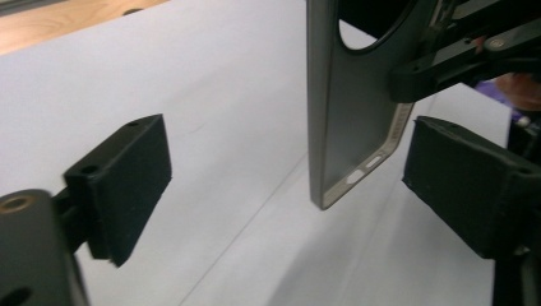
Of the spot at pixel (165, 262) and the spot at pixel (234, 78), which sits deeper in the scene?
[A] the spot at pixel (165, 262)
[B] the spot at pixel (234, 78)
[B]
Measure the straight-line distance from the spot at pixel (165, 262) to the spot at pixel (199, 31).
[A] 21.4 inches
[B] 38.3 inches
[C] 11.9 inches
[C]
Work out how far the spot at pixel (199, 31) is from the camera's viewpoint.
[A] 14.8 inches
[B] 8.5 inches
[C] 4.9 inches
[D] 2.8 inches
[A]
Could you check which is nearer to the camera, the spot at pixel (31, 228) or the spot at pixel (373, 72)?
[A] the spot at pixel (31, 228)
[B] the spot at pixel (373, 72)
[A]
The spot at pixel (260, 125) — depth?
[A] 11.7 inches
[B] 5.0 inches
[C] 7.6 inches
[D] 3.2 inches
[A]
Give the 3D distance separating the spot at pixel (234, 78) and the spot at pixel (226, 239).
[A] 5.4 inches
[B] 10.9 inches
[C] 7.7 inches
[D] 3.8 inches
[C]
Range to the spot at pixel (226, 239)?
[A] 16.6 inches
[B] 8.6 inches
[B]
